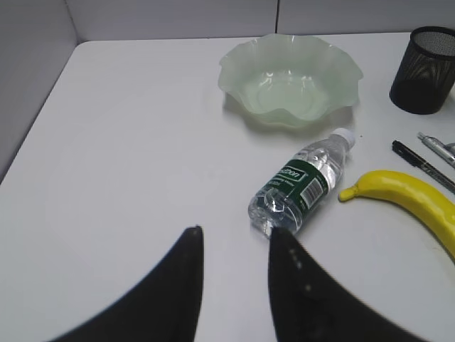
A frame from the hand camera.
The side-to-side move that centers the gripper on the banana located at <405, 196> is 8in to the right.
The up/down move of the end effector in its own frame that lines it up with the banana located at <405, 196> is 4in down.
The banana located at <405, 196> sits 16in from the camera.
